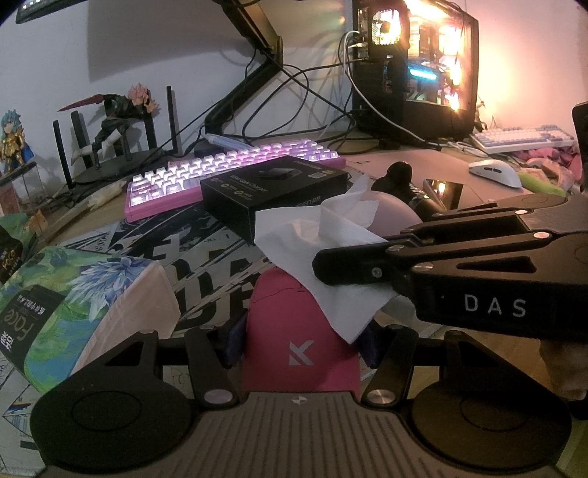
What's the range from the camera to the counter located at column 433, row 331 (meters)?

0.163 m

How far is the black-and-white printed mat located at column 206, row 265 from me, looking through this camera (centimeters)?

22.0 cm

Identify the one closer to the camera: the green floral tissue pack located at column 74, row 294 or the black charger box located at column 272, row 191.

the green floral tissue pack

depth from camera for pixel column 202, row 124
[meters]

0.555 m

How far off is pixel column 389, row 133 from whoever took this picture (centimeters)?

59.5 cm

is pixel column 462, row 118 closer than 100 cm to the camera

yes

